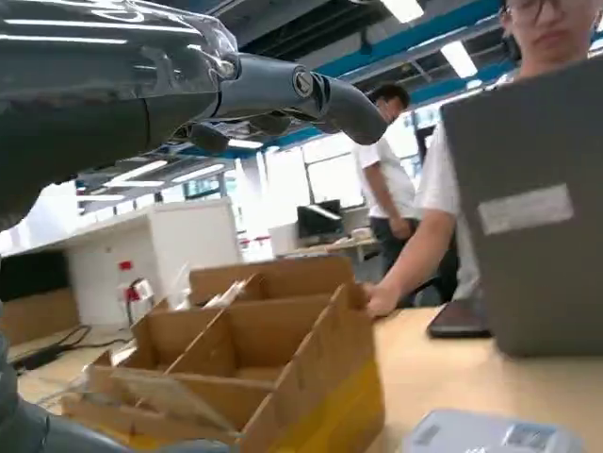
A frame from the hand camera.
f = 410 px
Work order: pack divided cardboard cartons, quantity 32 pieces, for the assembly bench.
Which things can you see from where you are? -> I can see a divided cardboard box, a dark laptop, a phone-like black object, a bottle with a red cap, a monitor, some cables and two people.
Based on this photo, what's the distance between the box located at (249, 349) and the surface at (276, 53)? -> 391.7 centimeters
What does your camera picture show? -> It shows a dark robotic hand above a table with a divided cardboard box, with two people in a bright workspace beyond it.
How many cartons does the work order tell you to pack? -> 32 pieces
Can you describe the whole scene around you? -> I'm in a bright office or lab with large windows and strip lights on the ceiling. A cardboard box with dividers sits on a wooden table in front of me, and a person is behind a dark laptop on the right. Another person in a white shirt stands further back, and dark robotic fingers show at the upper left.
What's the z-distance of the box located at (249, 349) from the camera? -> 32.0 centimeters
